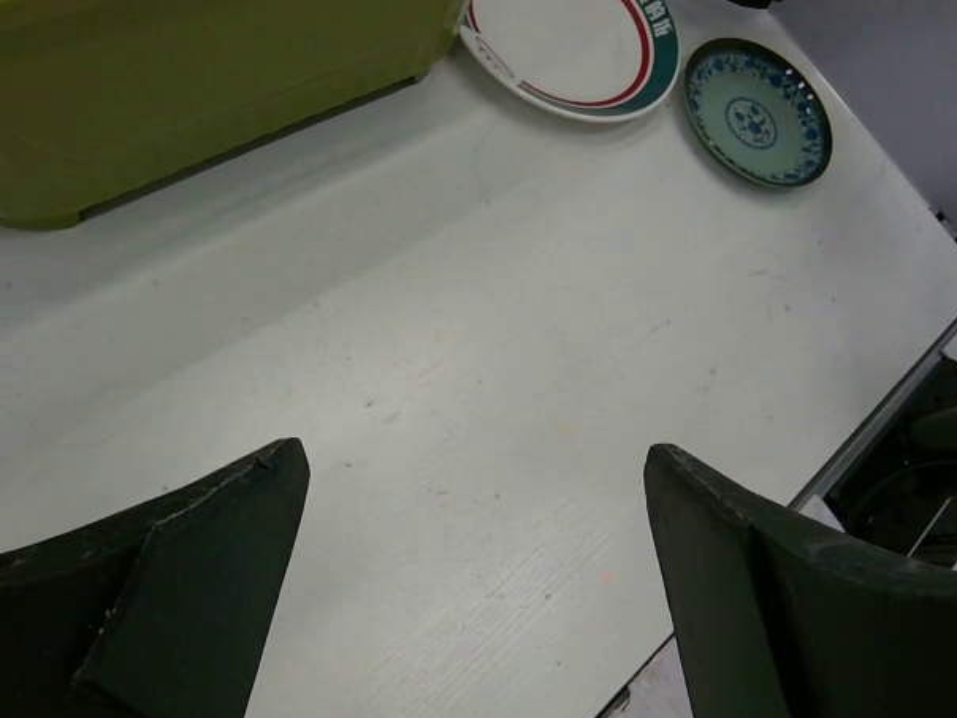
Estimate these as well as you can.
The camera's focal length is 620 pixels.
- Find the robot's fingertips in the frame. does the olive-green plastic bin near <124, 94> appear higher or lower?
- Higher
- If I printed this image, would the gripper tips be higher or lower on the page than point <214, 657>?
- Higher
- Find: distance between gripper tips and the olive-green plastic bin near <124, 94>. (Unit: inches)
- Approximately 10in
